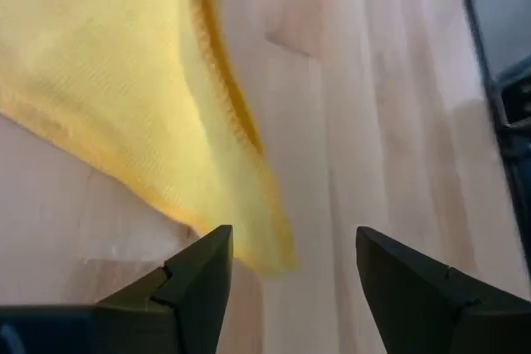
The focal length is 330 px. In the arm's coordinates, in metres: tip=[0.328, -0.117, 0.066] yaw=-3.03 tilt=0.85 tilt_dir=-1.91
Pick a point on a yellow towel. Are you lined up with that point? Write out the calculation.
Yellow towel: pixel (104, 70)
Where the gripper would land, going straight down: (234, 263)
Offset right in the picture ≈ -0.074 m
Offset up in the picture ≈ 0.087 m
Picture right, in the arm's axes = (cos(yaw), sin(yaw)) = (cos(-3.03), sin(-3.03)) = (-0.994, -0.111)
Picture up, in the arm's axes = (-sin(yaw), cos(yaw)) = (0.111, -0.994)
Move = offset right · picture right + offset up · picture up = -0.074 · (-0.994, -0.111) + 0.087 · (0.111, -0.994) = (0.083, -0.078) m
Goal = tip + move = (0.328, -0.117) + (0.083, -0.078) = (0.411, -0.195) m
Length of the move = √(0.083² + (-0.078)²) = 0.114 m
Lined up (within 0.02 m)? 0.114 ≥ 0.02, so no
